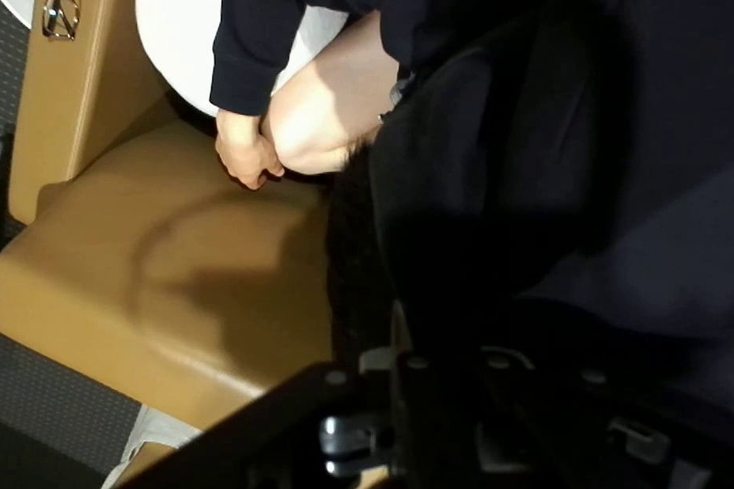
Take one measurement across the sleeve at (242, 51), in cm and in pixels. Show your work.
Physical span ≈ 8.4 cm
Edges: (214, 46), (287, 60)
Span in the image = √((287 − 214)² + (60 − 46)²) = 74 px
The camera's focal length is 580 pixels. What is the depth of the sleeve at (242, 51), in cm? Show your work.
Distance from the camera = focal length × physical span / span in the image = 580 × 8.4 / 74 = 65.8 cm
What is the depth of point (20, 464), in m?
2.116
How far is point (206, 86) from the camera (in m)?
0.752
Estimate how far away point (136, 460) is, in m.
0.913
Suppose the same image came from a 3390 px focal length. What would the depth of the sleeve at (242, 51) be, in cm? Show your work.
Distance from the camera = focal length × physical span / span in the image = 3390 × 8.4 / 74 = 384.8 cm
